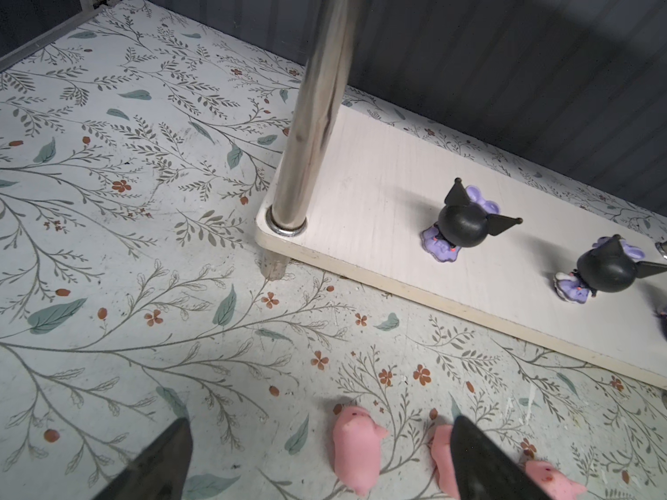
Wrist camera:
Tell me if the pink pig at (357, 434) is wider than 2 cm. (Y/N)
Y
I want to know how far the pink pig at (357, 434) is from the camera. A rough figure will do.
It's 19 cm away.
